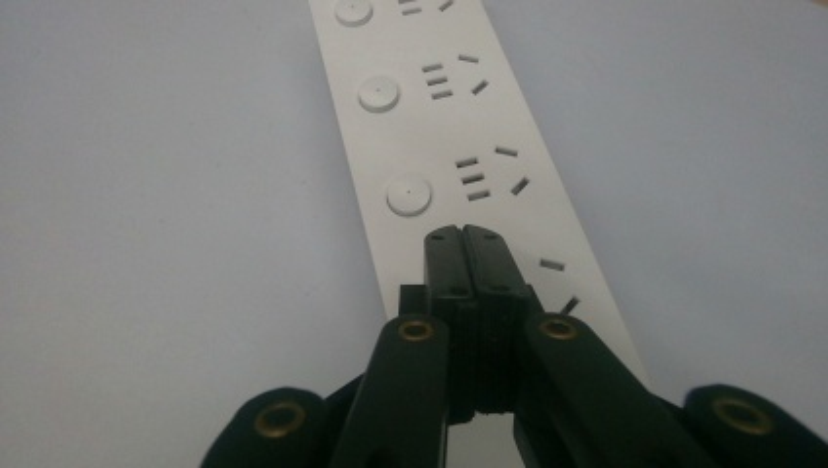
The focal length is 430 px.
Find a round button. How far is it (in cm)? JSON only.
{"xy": [409, 195], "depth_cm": 13.8}
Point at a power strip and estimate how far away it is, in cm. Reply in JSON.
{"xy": [430, 125], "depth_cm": 14.9}
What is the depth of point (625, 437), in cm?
4.9
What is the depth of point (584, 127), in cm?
18.7
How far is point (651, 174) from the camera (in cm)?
17.9
